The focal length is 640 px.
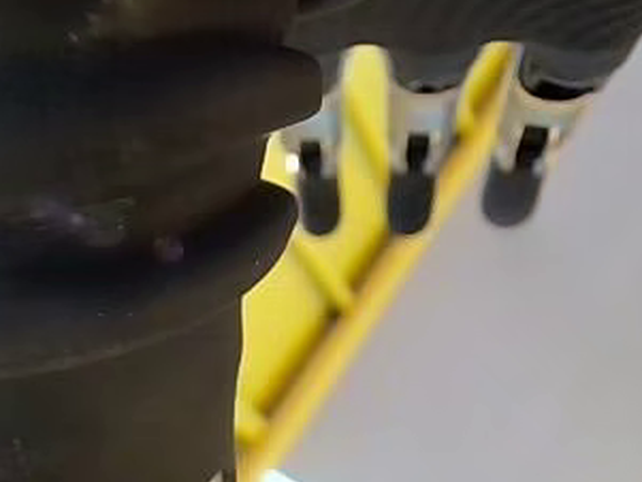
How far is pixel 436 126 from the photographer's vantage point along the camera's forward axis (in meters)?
0.155

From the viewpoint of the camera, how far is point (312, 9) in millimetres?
71

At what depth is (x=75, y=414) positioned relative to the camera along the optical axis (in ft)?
0.204

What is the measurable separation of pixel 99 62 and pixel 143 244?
0.61 inches

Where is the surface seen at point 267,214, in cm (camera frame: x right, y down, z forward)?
(-0.6, -0.3, 6.9)

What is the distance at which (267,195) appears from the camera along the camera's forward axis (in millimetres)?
71

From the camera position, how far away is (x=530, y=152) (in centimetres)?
15.7

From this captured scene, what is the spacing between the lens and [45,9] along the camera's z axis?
0.158 feet

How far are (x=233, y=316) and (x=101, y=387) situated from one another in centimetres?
1.6

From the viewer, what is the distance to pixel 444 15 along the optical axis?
0.281ft

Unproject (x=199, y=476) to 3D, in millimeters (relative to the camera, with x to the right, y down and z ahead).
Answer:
(-14, 28, 73)

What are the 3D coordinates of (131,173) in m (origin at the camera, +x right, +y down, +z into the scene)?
(-0.015, -0.005, 0.053)

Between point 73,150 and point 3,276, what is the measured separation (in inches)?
0.52

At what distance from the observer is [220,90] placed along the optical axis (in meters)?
0.057

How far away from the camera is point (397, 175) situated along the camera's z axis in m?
0.184
